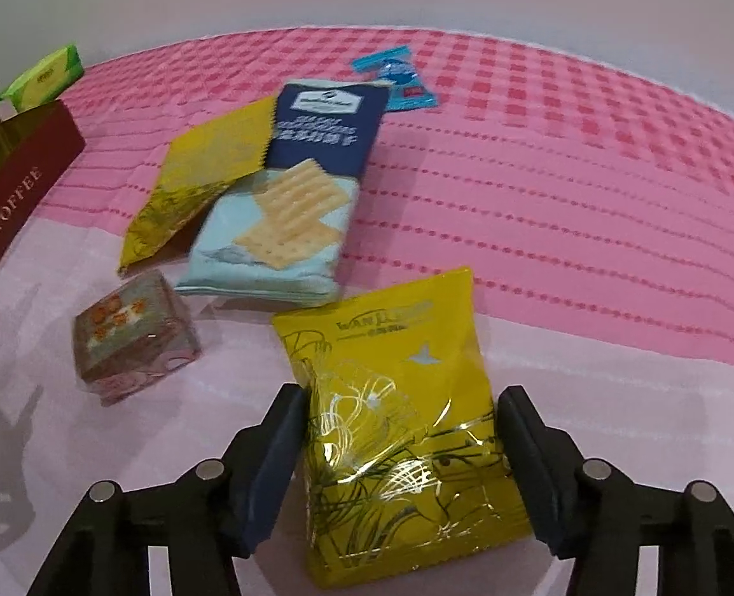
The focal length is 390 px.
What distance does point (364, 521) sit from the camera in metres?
0.089

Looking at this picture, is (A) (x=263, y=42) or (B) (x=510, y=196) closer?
(B) (x=510, y=196)

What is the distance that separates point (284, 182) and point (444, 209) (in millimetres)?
74

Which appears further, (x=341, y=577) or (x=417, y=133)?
(x=417, y=133)

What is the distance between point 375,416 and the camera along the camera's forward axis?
103 millimetres

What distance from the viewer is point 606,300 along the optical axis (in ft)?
0.458

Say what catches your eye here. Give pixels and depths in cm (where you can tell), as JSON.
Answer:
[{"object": "yellow snack bag", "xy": [392, 370], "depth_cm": 11.1}, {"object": "tin", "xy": [4, 192]}, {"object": "cracker pack", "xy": [290, 217], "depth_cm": 13.3}, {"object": "small blue candy", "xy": [398, 77]}, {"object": "brown wrapped cake", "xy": [134, 335], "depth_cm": 12.3}]

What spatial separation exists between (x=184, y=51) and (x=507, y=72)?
360 mm

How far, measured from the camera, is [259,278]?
125mm

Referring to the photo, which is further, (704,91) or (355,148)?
(704,91)

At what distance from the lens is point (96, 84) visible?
360 mm

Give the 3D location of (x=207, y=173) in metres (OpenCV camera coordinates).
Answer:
(-0.064, -0.048, 0.141)

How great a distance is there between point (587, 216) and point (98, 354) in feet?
0.722

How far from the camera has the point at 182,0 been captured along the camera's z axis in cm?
33.7

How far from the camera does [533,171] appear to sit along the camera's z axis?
184 mm

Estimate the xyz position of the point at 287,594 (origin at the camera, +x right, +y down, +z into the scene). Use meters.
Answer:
(-0.027, 0.091, 0.094)

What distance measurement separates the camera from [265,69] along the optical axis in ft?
0.927

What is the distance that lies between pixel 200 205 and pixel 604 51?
1.213 feet
